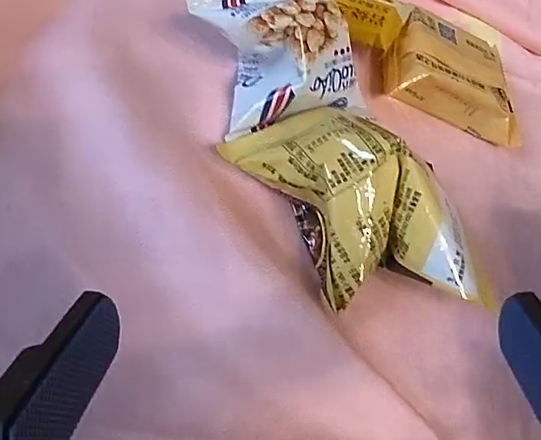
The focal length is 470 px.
The estimated depth of pixel column 366, row 160 from the camera is 16.0 centimeters.
In camera coordinates, pixel column 329, row 212 has a depth of 16.2 centimeters.
The straight-line distance between pixel column 329, row 212 and pixel column 287, row 153 is 2.8 centimeters.
Comparing pixel column 254, row 421 and pixel column 470, row 400, the more distant object is pixel column 470, row 400.
Relative to the camera, pixel column 421, row 365 sits at a depth of 17.3 centimeters.
